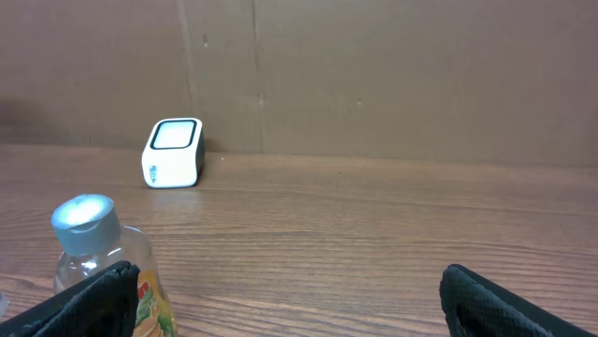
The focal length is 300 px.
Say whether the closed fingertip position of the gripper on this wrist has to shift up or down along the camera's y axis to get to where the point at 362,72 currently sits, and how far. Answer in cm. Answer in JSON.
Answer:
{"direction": "up", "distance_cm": 21.0}

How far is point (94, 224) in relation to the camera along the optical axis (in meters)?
0.175

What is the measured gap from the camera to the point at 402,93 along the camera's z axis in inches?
22.21

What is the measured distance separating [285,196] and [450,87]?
0.358m

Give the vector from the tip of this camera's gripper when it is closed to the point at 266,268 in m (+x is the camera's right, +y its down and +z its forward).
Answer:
(-0.034, 0.082, 0.255)

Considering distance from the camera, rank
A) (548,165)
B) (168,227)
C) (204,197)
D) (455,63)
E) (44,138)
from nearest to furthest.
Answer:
(168,227) < (204,197) < (455,63) < (548,165) < (44,138)

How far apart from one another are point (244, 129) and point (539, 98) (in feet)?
1.819

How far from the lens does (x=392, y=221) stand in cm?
42.9

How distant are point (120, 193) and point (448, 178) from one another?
0.572 meters

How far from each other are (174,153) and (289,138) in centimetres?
23.2

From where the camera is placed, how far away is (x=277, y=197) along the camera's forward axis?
0.492 m

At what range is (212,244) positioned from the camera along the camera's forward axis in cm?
38.9

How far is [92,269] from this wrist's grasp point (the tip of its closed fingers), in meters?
0.152

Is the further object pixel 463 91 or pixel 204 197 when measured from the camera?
pixel 463 91

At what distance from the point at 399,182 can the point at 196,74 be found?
44.3 centimetres

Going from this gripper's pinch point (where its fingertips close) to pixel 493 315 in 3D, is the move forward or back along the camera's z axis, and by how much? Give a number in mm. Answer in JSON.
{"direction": "back", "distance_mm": 24}

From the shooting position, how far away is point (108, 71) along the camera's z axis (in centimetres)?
63.5

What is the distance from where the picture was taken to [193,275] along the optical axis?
1.119 ft

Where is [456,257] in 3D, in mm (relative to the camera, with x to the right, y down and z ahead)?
(191, 108, 359)

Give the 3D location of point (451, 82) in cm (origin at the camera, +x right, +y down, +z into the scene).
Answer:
(28.0, -15.2, 54.4)

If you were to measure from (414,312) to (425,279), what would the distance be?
1.96 inches

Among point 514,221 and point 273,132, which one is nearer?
point 514,221

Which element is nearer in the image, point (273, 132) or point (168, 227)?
point (168, 227)

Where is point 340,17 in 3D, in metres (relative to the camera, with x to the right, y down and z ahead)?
(0.077, -0.261, 0.527)

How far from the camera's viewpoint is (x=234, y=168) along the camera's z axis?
590 mm

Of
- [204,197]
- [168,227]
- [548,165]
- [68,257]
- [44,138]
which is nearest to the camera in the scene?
[68,257]

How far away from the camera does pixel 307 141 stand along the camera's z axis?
0.632 m
